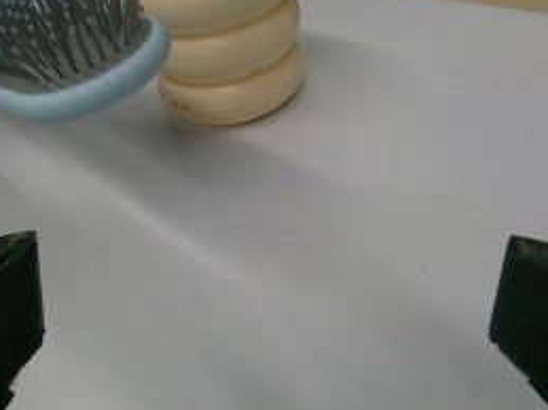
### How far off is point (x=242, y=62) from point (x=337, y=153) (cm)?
8

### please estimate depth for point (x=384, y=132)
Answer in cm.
28

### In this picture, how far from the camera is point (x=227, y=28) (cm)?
26

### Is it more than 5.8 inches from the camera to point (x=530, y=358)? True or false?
False.

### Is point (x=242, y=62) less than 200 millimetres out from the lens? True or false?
False.

